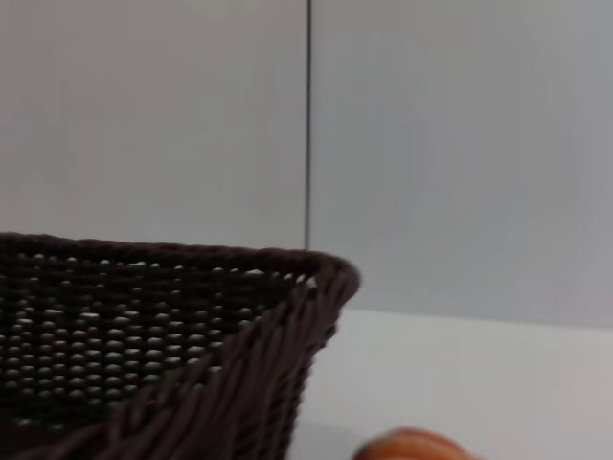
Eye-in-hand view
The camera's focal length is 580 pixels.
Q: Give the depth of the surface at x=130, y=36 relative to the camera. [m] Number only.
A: 0.525
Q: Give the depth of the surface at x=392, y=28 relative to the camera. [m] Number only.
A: 0.481
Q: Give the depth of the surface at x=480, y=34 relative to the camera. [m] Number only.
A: 0.468
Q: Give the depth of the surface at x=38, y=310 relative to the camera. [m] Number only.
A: 0.315
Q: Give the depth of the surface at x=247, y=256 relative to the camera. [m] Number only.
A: 0.287
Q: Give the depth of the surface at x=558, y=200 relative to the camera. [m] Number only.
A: 0.493
